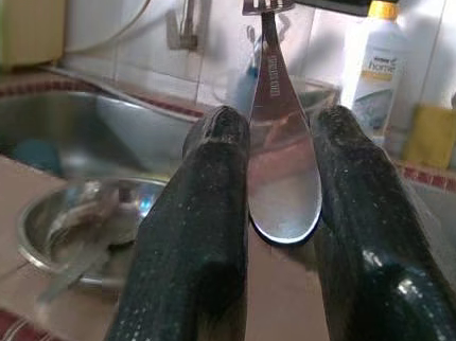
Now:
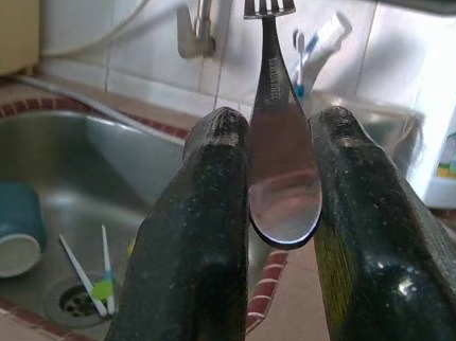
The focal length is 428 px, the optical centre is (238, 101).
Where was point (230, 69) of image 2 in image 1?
[209, 60]
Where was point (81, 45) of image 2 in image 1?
[95, 43]
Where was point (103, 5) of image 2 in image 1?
[113, 12]
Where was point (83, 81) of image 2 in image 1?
[96, 72]
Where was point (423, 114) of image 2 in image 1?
[342, 87]
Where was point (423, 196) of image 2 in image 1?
hidden
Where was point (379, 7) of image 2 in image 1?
[315, 10]
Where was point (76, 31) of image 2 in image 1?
[92, 32]
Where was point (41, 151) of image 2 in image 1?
[62, 121]
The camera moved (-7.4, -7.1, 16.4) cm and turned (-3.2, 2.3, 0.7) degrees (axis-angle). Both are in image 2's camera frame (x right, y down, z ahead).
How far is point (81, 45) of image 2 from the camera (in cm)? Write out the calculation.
Same point in image 1: (95, 43)
Lens distortion: small
Without the rotation = (95, 43) rotated by (3.2, -2.3, -0.7) degrees = (73, 19)
Disparity in y = 19 - 45 = -26 px
Pixels from centre = 19 - 101 = -82 px
Depth = (focal length · move down - pixels from centre · move ahead) / disparity = (428 · (-7.1) - (-82) · 16.4) / (-26) = (-3038.8 - (-1344.8)) / (-26) = -1694 / (-26) = 65.2 cm
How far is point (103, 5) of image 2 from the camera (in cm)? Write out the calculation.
Same point in image 1: (113, 12)
Lens distortion: small
Without the rotation = (113, 12) rotated by (3.2, -2.3, -0.7) degrees = (91, -13)
Disparity in y = -13 - 5 = -18 px
Pixels from centre = -13 - 101 = -114 px
Depth = (focal length · move down - pixels from centre · move ahead) / disparity = (428 · (-7.1) - (-114) · 16.4) / (-18) = (-3038.8 - (-1869.6)) / (-18) = -1169.2 / (-18) = 65.0 cm
